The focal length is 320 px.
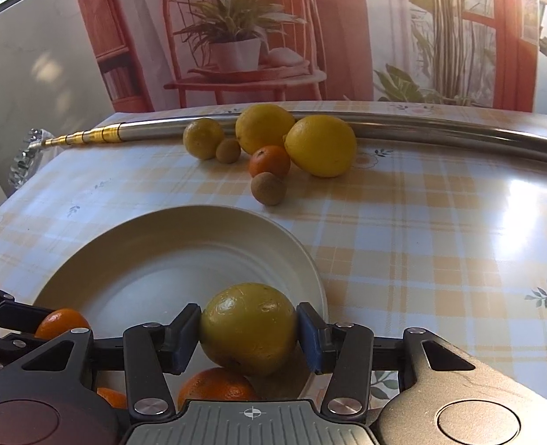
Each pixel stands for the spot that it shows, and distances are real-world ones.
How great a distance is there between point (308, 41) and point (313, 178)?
525 millimetres

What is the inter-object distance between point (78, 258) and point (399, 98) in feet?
2.30

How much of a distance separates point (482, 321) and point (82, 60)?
141.1 cm

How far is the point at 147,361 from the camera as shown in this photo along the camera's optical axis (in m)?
0.07

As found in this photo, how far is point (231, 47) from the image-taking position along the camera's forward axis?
0.73 m

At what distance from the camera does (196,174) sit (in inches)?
13.34

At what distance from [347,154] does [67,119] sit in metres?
1.30

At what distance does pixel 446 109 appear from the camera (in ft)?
1.31

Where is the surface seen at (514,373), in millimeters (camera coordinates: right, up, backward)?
(134, -79, -129)

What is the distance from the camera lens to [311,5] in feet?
1.99

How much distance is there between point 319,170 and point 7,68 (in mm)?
1376

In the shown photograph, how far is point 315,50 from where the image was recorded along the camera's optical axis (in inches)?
26.71

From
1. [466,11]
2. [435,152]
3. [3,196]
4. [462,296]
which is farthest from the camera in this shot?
[3,196]

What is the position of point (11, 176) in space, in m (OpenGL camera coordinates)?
(-0.620, 0.116, -0.597)

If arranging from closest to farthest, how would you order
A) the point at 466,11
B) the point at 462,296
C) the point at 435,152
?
the point at 462,296 → the point at 435,152 → the point at 466,11

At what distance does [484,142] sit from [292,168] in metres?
0.21

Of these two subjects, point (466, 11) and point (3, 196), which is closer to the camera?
point (466, 11)

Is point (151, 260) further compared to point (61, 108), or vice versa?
point (61, 108)

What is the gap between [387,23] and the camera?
22.55 inches

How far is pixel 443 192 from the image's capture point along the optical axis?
256 mm

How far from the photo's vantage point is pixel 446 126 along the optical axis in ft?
0.97

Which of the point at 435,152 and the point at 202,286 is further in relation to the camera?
the point at 435,152

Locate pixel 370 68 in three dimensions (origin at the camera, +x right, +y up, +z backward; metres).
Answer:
(0.222, 0.345, -0.661)
